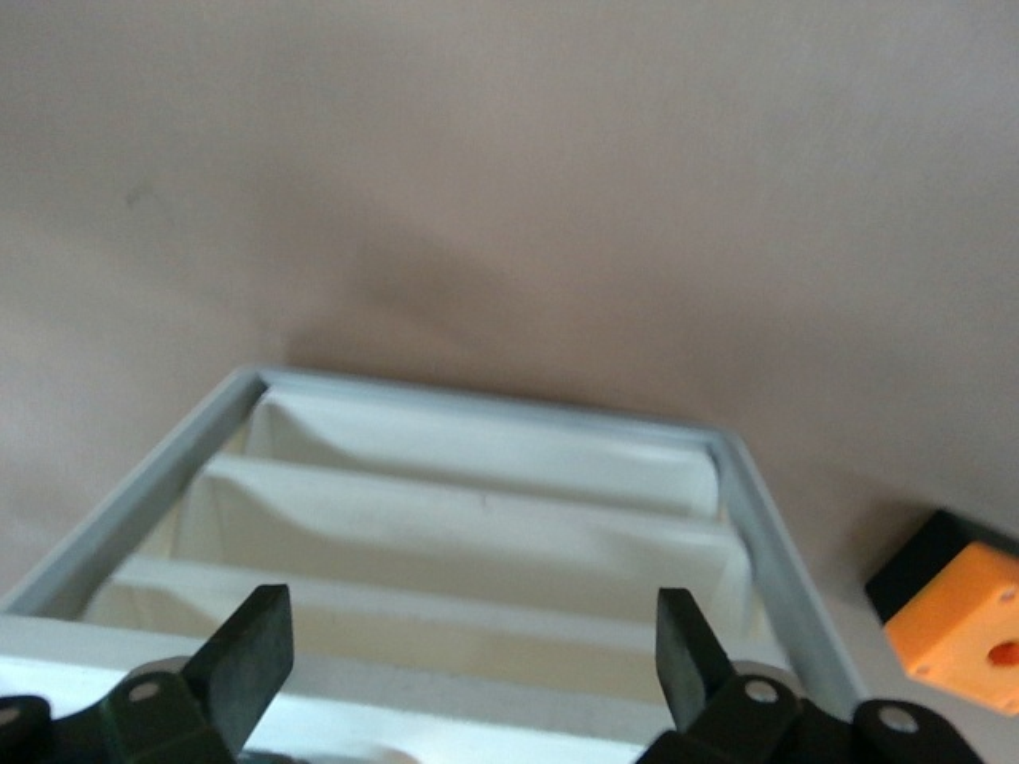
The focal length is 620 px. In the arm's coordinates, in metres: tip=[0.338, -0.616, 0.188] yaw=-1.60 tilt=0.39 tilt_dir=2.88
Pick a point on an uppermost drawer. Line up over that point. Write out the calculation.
Uppermost drawer: at (480, 721)
Where the gripper would land: (528, 339)
Gap right in the image ~ 0.003 m
Gap up in the image ~ -0.020 m
Image right, in the arm's axes = (cos(yaw), sin(yaw)) = (cos(-1.60), sin(-1.60)) = (-0.029, -1.000)
Image up, in the arm's axes = (-sin(yaw), cos(yaw)) = (1.000, -0.029)
Move = gap right * image right + gap up * image up = 0.003 * (-0.029, -1.000) + (-0.020) * (1.000, -0.029) = (-0.020, -0.002) m
New position = tip + move = (0.338, -0.616) + (-0.020, -0.002) = (0.318, -0.618) m
Length of the move = sqrt((-0.020)**2 + (-0.002)**2) = 0.02010 m
Lined up before moving (within 0.02 m)? 0.02010 >= 0.02, so no
